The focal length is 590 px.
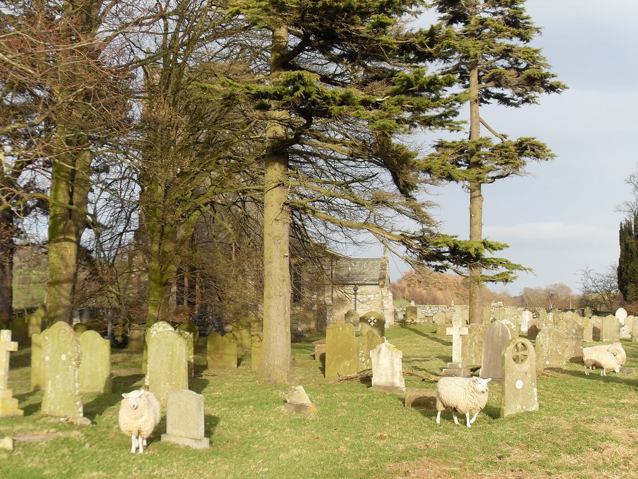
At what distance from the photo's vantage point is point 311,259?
706 inches

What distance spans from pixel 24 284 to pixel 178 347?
66.2 feet

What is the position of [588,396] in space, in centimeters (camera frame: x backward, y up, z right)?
(-1180, -315, 541)

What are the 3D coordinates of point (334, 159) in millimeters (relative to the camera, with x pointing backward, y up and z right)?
(-15883, 2166, 430)

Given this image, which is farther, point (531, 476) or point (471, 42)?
point (471, 42)

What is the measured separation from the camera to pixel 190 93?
16.7 m

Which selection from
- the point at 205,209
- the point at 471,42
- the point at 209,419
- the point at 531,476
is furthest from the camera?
the point at 205,209

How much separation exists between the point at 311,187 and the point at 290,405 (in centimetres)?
520

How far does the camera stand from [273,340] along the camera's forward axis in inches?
547

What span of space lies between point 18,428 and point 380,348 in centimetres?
699

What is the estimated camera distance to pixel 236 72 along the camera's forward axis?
55.4 ft

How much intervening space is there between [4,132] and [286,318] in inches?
279

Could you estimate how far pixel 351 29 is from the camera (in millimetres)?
12602

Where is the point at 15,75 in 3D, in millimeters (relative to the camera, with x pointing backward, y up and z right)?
(-10094, 2822, -5211)

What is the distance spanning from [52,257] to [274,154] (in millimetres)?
6862

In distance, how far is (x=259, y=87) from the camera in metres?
11.9

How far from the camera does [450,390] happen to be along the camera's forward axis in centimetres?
941

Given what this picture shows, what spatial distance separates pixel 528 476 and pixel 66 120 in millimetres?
10950

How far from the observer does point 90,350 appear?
1247cm

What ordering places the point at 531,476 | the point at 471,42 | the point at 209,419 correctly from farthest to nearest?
the point at 471,42
the point at 209,419
the point at 531,476

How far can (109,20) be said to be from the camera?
1495 centimetres

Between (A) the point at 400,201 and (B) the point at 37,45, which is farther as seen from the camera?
(A) the point at 400,201
